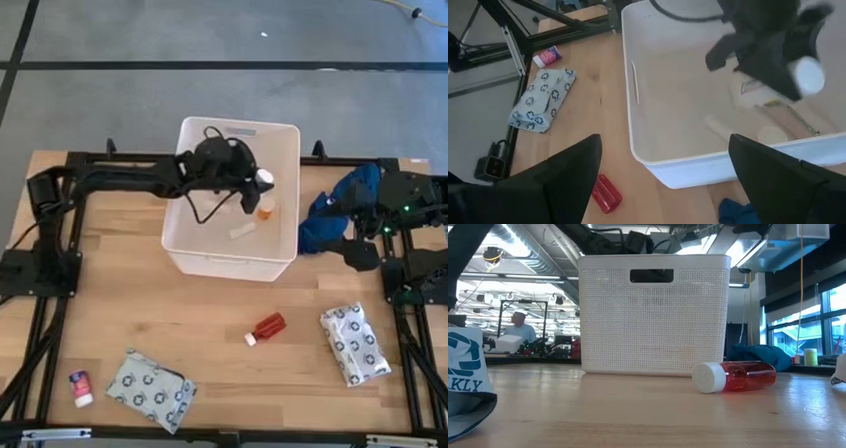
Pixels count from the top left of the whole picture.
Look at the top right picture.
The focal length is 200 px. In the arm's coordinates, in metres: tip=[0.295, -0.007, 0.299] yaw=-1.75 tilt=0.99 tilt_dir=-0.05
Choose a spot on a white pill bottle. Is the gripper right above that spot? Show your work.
White pill bottle: at (805, 74)
Where the gripper would land: (682, 217)
Gap right in the picture ≈ 0.162 m
Gap up in the picture ≈ 0.122 m
Picture right, in the arm's axes = (cos(yaw), sin(yaw)) = (cos(-1.75), sin(-1.75)) = (-0.178, -0.984)
Picture up, in the arm's axes = (-sin(yaw), cos(yaw)) = (0.984, -0.178)
Move = gap right · picture right + gap up · picture up = 0.162 · (-0.178, -0.984) + 0.122 · (0.984, -0.178) = (0.091, -0.181) m
Goal = tip + move = (0.295, -0.007) + (0.091, -0.181) = (0.386, -0.188) m
Distance to move = √(0.091² + (-0.181)²) = 0.203 m
Lined up (within 0.02 m)? 0.203 ≥ 0.02, so no
